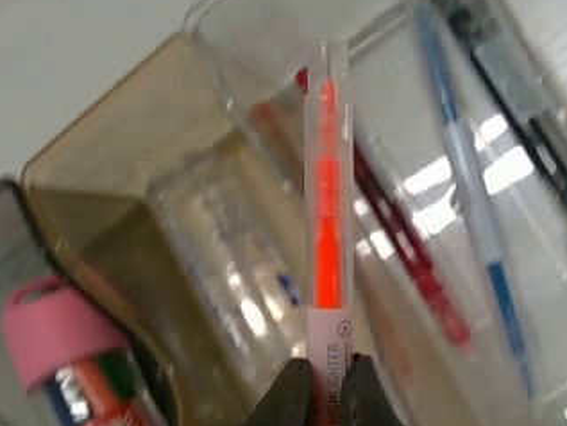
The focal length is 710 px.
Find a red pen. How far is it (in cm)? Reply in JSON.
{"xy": [405, 244], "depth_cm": 25.2}
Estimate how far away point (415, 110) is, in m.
0.252
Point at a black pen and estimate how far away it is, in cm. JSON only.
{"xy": [544, 142], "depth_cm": 23.2}
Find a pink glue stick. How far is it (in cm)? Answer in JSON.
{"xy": [79, 385], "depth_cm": 25.9}
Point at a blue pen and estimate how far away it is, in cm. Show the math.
Position in the image: (473, 204)
Edges: (417, 3), (531, 395)
Apparent size = sqrt((531 - 417)**2 + (395 - 3)**2) = 408 px
Actual size ~ 14.1 cm
Depth = focal length * actual size / apparent size = 710 * 14.1 / 408 = 24.5 cm
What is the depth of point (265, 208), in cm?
27.3
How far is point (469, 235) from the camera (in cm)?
24.7
